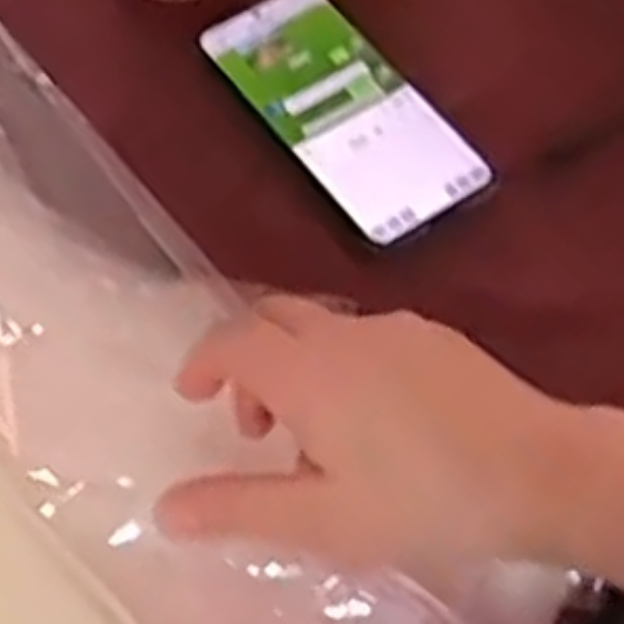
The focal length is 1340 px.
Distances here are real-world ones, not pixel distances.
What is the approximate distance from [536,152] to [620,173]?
42mm

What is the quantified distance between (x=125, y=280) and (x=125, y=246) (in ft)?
0.163

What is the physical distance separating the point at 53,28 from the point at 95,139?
8.1 centimetres

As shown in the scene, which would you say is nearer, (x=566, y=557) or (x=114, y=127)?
(x=566, y=557)

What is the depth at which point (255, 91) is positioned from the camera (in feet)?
2.206

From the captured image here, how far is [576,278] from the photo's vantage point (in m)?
0.629

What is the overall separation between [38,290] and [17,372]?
0.062m

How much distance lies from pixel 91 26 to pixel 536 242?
260mm

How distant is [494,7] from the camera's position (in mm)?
715

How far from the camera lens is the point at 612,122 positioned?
67.1cm

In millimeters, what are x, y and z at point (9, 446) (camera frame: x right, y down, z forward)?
(-109, 48, 488)

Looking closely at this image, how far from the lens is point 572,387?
61.8 centimetres

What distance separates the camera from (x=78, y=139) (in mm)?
648

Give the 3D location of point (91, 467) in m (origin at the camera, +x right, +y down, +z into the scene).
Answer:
(-0.078, 0.055, 0.480)

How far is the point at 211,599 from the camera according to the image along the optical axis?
0.467 metres

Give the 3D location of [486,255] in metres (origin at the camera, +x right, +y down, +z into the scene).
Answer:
(0.082, -0.027, 0.626)

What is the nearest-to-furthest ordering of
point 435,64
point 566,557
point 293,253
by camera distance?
1. point 566,557
2. point 293,253
3. point 435,64

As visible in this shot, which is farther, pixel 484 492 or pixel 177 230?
pixel 177 230

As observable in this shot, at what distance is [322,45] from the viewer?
688 mm

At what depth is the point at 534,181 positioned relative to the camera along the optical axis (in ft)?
2.137

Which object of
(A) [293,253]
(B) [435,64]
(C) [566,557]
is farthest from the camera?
(B) [435,64]

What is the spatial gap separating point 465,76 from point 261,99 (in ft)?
0.342

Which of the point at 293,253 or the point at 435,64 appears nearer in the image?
the point at 293,253
